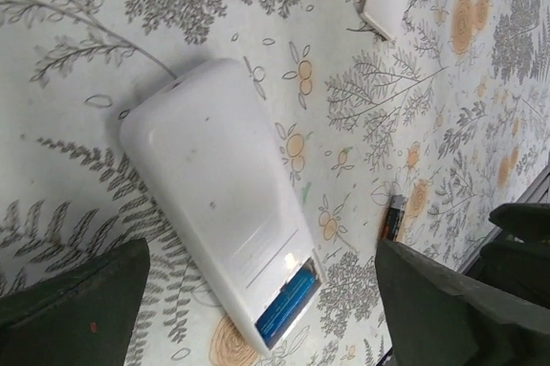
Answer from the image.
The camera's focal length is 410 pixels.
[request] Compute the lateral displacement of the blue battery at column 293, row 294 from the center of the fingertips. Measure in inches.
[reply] right by 0.6
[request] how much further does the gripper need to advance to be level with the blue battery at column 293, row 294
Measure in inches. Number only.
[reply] 0.6
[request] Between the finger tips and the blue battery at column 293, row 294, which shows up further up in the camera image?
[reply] the finger tips
